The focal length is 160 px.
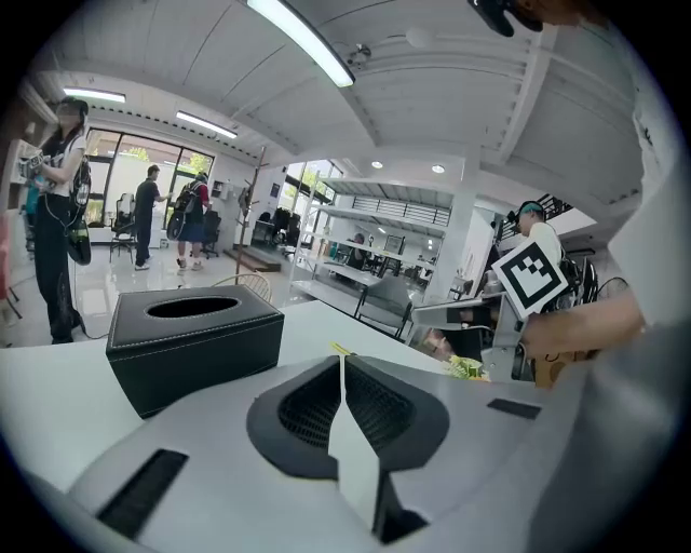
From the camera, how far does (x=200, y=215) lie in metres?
2.054

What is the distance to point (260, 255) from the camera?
12.824 feet

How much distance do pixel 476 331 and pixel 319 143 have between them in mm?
3898

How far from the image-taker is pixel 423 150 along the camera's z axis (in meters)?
1.908

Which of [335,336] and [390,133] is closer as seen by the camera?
[335,336]

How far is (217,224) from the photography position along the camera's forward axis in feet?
10.562

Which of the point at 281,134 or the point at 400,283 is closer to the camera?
the point at 400,283

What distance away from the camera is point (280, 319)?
212 mm

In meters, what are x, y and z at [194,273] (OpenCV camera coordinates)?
(-2.410, -0.070, 2.120)

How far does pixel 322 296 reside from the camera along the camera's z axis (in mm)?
2394

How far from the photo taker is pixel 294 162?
136.12 inches

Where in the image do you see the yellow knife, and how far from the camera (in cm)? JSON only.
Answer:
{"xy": [341, 351], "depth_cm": 33.3}

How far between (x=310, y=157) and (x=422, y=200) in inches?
103.19

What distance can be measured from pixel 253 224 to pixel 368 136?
12.559 ft

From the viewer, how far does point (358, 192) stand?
2444 mm

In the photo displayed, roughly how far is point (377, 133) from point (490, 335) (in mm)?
3110

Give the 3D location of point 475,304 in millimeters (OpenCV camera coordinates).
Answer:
(155, 30, 158)

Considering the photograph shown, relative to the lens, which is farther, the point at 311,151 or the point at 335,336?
the point at 311,151
